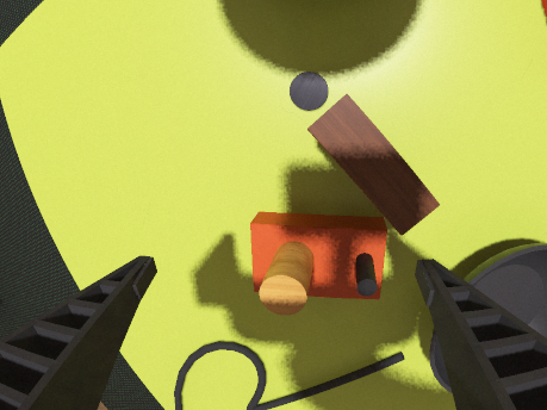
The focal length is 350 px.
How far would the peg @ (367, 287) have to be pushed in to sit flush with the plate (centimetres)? 2.9
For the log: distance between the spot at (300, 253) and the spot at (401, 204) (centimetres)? 5.9
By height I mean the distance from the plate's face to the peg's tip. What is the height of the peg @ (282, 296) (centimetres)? 3.9
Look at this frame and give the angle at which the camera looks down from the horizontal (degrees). 69
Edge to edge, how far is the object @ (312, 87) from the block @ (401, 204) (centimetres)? 0.4
